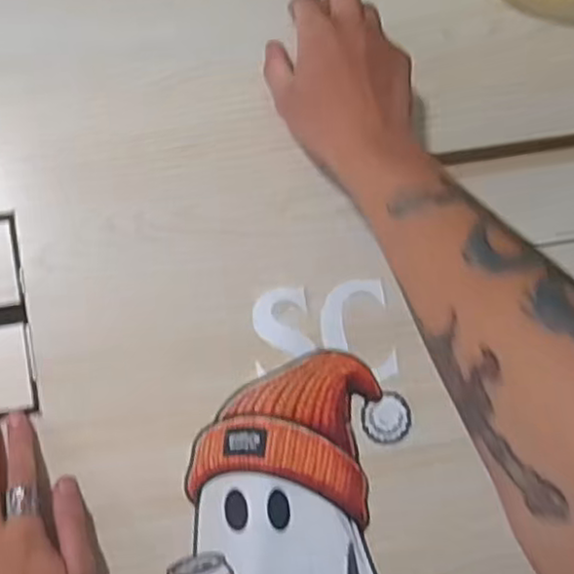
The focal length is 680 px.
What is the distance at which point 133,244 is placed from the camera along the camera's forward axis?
492 mm

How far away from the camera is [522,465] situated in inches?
11.74

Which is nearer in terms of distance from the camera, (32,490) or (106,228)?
(32,490)

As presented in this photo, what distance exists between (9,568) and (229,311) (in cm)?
22.9

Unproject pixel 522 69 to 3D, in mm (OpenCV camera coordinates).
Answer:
(177, -169, 565)

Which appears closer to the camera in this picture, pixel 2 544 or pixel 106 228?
pixel 2 544

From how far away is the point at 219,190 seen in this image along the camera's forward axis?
0.508 m

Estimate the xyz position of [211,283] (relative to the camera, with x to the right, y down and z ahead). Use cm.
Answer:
(-5.8, -0.3, 50.1)

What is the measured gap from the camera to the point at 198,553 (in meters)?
0.479

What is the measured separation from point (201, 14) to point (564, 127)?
1.001 feet

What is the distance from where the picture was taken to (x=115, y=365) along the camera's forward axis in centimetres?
48.3

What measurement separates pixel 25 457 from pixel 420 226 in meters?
0.299

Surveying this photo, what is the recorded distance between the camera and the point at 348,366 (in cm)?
51.3

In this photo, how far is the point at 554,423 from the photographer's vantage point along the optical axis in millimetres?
289

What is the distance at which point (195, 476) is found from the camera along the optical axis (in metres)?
0.483

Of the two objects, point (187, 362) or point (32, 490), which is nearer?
point (32, 490)

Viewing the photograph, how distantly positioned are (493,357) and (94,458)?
29.2cm

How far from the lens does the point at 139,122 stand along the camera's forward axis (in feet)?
1.683

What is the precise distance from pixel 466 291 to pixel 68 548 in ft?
0.995

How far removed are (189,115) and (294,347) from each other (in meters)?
0.197

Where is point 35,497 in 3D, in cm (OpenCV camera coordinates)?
(-16.9, 14.1, 43.2)
